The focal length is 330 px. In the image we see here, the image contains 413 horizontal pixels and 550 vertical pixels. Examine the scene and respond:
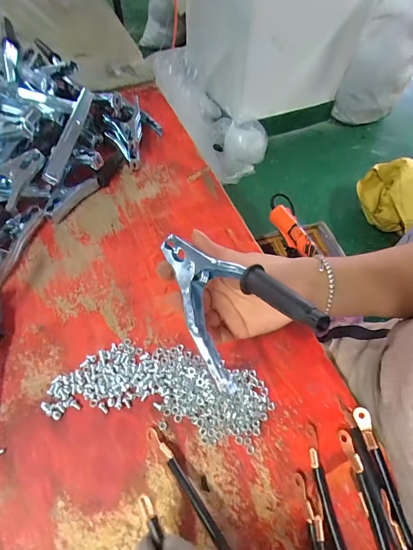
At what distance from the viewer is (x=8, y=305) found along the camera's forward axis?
1.267 ft

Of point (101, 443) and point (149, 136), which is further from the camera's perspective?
point (149, 136)

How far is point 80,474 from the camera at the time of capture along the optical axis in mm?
304

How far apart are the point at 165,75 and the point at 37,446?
5.323 feet

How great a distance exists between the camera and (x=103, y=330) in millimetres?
380

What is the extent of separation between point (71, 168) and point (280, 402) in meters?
0.432

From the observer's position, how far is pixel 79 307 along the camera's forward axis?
1.295ft

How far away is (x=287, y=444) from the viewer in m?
0.325

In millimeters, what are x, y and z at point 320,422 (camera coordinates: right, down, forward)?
(116, 150, 335)

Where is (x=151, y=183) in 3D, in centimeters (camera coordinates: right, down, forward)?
(-8.7, -14.4, 51.5)

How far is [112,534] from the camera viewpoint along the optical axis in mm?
283

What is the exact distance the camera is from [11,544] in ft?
0.910

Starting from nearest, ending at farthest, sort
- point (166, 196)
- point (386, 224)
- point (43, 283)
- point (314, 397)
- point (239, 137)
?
point (314, 397)
point (43, 283)
point (166, 196)
point (386, 224)
point (239, 137)

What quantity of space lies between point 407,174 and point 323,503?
1.499 meters

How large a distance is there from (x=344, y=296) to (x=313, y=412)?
12.6cm

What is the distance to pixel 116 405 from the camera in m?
0.333

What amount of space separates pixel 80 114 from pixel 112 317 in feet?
0.945

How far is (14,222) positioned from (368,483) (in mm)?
499

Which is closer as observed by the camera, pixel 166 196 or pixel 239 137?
pixel 166 196

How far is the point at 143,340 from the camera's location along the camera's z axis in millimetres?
374

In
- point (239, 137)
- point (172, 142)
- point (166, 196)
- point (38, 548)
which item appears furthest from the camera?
point (239, 137)

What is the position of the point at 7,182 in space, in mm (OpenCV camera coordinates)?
(-255, -119, 423)

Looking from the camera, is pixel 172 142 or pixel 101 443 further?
pixel 172 142
